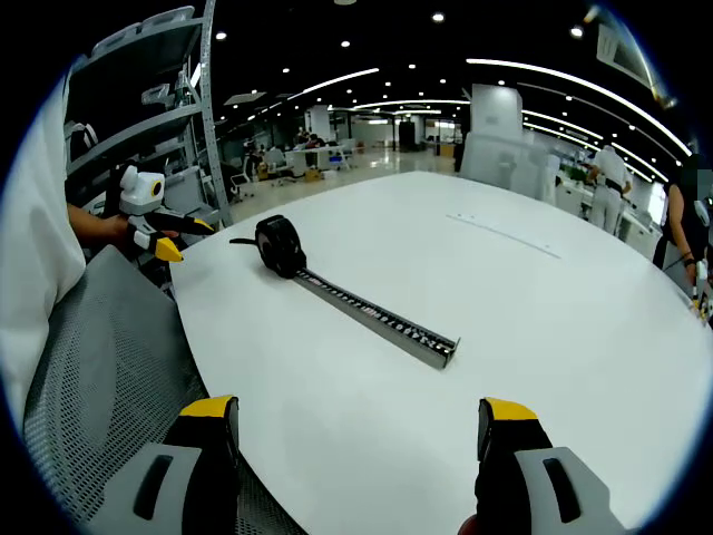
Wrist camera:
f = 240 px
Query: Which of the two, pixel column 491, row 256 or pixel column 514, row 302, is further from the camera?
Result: pixel column 491, row 256
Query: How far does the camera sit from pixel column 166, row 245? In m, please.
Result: around 0.24m
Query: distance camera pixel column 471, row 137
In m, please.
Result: around 0.94m
